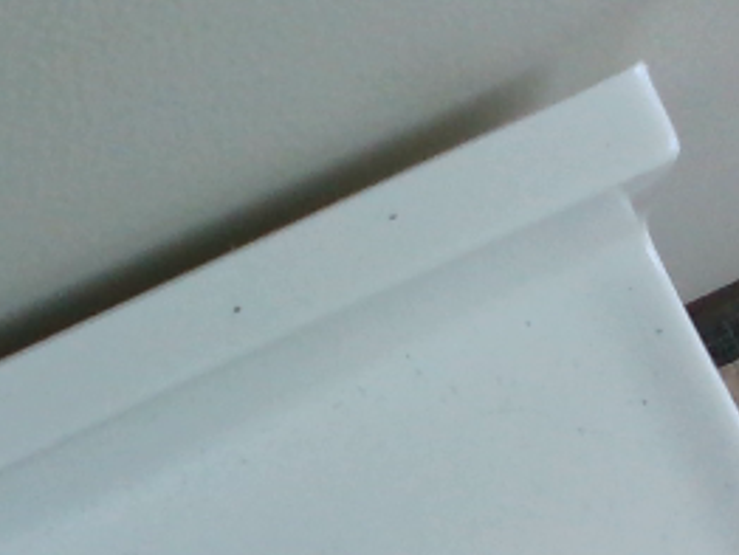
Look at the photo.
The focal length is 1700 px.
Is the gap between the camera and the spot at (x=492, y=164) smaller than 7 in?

No

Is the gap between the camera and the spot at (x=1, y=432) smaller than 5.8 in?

No

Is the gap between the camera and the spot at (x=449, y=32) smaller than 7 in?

No

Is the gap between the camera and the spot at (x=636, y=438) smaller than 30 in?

Yes

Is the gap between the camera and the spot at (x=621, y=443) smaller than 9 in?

No

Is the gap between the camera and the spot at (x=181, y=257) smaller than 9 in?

No

